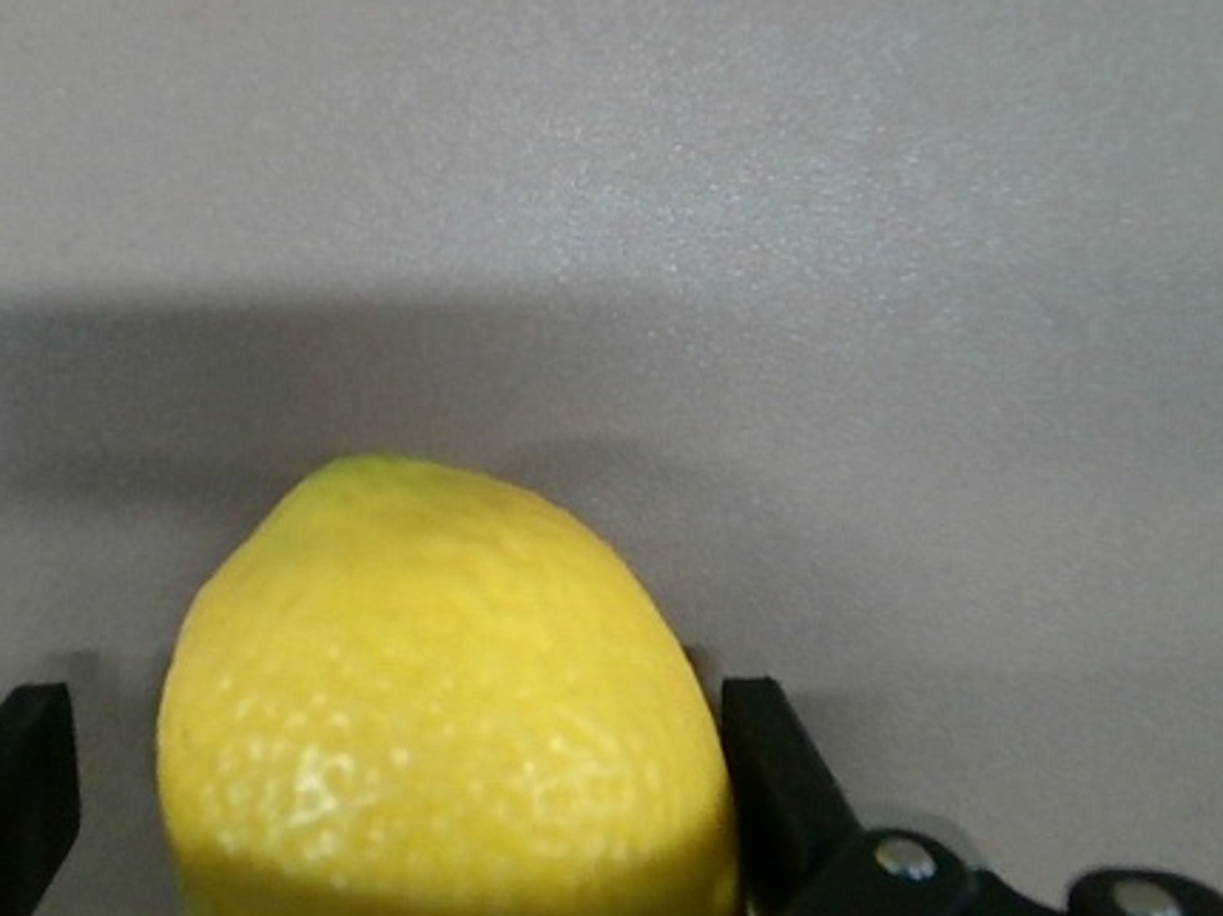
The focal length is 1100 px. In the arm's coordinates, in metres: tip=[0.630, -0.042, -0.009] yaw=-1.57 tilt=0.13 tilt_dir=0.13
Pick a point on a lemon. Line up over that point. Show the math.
Lemon: at (442, 732)
Spot straight below the gripper: (401, 698)
Offset right in the image ≈ 0.008 m
Offset up in the image ≈ 0.017 m (measured in the arm's xy plane; from this camera angle, the point appears below the landing spot)
Image right, in the arm's axes = (cos(yaw), sin(yaw)) = (cos(-1.57), sin(-1.57)) = (0.001, -1.000)
Image up, in the arm's axes = (-sin(yaw), cos(yaw)) = (1.000, 0.001)
Move = offset right × image right + offset up × image up = 0.008 × (0.001, -1.000) + 0.017 × (1.000, 0.001) = (0.017, -0.008) m
Goal = tip + move = (0.630, -0.042) + (0.017, -0.008) = (0.647, -0.050) m
Length of the move = √(0.017² + (-0.008)²) = 0.019 m
Lined up before the move (within 0.02 m)? 0.019 < 0.02, so yes
